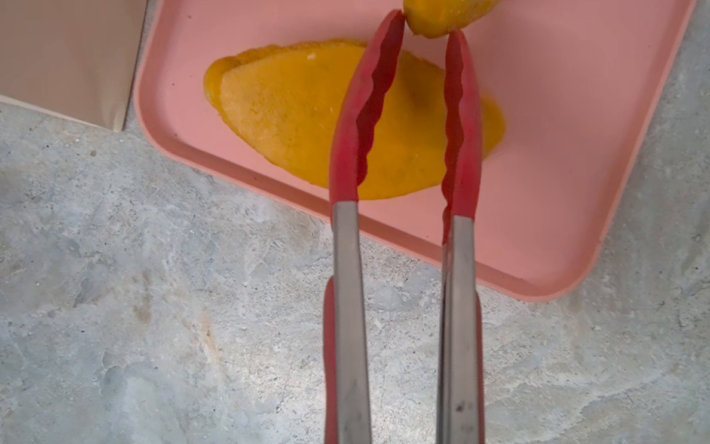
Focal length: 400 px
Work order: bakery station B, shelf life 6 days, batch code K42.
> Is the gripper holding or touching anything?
Possibly the yellow item at the top edge
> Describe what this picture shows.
Red-tipped metal tongs reach over a pink tray with a golden, half-moon-shaped pastry on it and another yellow item partly in view, on a grey stone-like surface.
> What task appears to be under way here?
Handling pastries with tongs
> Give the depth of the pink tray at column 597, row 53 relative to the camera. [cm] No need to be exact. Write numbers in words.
Twenty-one centimetres
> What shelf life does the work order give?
The work order gives a shelf life of 6 days.
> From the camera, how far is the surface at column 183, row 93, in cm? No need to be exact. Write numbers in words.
Twenty-five centimetres
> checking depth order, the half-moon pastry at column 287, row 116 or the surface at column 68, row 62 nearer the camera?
The half-moon pastry at column 287, row 116
